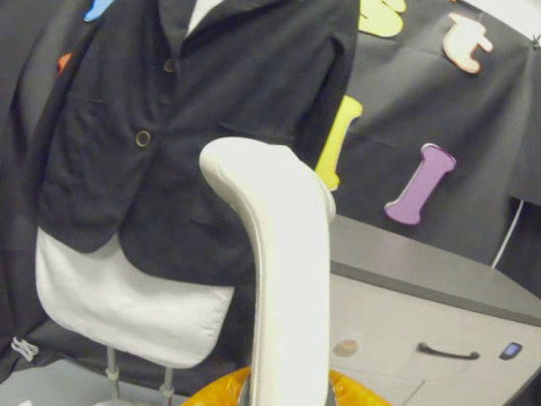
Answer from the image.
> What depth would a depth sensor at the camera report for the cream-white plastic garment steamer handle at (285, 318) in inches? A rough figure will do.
4 inches
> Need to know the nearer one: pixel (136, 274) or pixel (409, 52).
pixel (136, 274)
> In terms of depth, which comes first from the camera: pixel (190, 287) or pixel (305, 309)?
pixel (305, 309)
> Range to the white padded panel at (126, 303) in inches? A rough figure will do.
17 inches
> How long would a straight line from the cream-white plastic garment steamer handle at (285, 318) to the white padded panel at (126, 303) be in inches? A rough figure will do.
16 inches
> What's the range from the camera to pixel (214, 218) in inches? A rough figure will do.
17 inches
